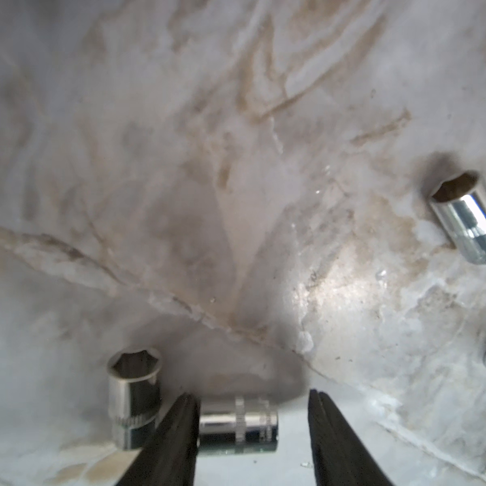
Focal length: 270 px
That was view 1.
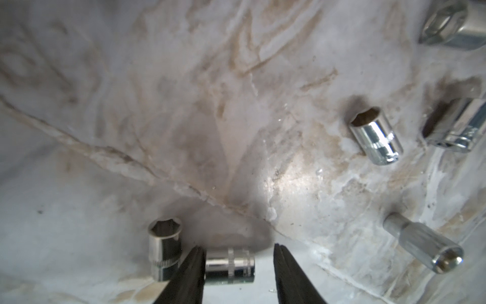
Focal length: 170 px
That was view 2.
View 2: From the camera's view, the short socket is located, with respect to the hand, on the left.
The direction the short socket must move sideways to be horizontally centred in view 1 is right.
